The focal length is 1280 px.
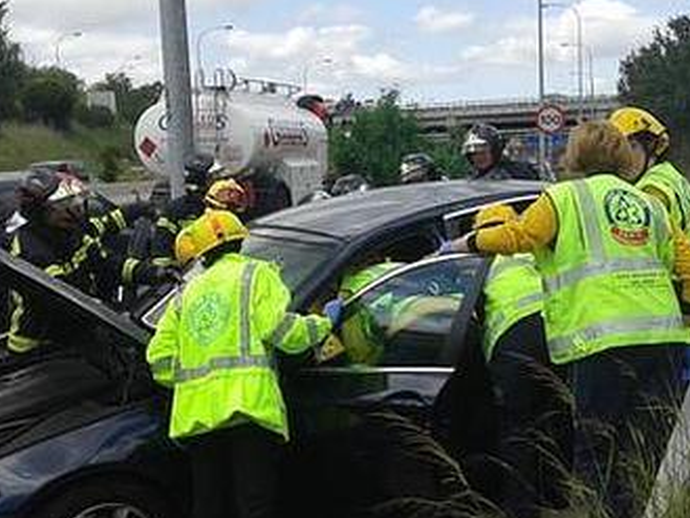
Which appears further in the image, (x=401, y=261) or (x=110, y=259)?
(x=110, y=259)

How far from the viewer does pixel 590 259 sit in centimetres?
452

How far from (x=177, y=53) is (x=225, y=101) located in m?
9.51

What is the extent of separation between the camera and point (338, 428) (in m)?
5.05

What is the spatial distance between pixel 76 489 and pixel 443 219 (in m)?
2.13

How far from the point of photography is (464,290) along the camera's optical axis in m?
5.48

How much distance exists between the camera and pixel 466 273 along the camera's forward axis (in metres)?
5.54

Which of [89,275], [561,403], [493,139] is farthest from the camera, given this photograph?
[493,139]

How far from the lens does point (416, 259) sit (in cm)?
572

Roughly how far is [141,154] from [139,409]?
15896 millimetres

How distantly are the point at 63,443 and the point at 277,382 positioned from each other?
0.82 metres

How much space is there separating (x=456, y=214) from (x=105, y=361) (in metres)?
1.76

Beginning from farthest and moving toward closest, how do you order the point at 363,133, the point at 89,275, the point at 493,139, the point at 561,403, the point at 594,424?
the point at 363,133
the point at 493,139
the point at 89,275
the point at 561,403
the point at 594,424

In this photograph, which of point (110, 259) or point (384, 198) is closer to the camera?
point (384, 198)

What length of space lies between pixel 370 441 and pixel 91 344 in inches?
50.9

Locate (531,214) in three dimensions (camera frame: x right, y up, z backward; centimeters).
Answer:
(67, 16, -459)

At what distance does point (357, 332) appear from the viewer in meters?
5.39

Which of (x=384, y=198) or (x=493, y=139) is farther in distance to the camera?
(x=493, y=139)

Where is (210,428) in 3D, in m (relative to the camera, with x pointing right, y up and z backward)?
(-0.48, -0.61, -4.58)

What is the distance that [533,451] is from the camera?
17.1 ft

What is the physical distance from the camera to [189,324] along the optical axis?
4.77 m

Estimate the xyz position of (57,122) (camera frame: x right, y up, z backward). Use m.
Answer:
(-14.62, 6.94, -65.61)

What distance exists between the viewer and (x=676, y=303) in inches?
182
